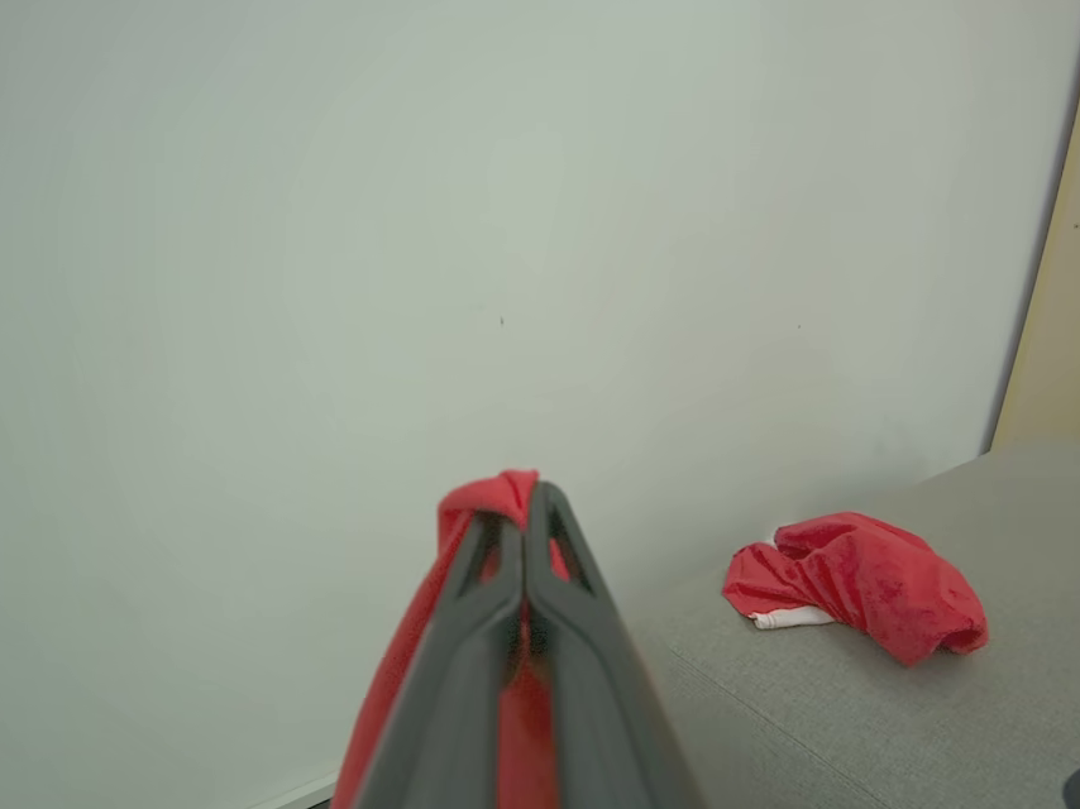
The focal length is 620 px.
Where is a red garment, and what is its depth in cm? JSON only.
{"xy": [846, 565], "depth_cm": 55.4}
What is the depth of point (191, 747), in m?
0.649
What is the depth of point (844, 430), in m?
1.168
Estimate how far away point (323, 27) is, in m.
0.526
